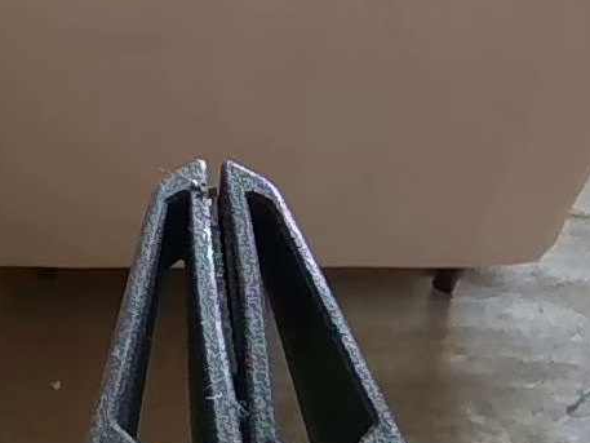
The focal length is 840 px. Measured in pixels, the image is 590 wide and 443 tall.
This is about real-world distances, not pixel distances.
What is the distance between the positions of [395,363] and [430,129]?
0.421 meters

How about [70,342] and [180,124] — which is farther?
[70,342]

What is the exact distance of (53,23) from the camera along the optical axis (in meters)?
0.856

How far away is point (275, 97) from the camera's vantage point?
0.978 m

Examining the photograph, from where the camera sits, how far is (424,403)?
1281mm

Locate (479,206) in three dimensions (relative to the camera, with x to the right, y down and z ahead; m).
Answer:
(0.235, -0.019, 1.172)

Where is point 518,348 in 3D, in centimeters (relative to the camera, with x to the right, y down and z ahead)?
(33.4, 19.7, 137.2)

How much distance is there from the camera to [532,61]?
99.3 centimetres

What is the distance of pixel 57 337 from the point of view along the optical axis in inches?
49.73

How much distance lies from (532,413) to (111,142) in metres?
0.738

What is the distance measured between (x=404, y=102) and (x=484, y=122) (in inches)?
4.19

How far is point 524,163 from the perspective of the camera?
1120mm

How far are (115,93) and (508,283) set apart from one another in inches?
31.01

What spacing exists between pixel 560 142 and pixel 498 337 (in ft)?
1.287

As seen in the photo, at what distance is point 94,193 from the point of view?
1.059 m

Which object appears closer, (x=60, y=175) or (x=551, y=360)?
(x=60, y=175)

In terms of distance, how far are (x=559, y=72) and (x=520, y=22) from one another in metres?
0.093

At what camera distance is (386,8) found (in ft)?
2.977

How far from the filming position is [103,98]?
944mm

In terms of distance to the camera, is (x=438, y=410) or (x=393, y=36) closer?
(x=393, y=36)

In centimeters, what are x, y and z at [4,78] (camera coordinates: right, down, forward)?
(-32.4, -16.0, 90.2)
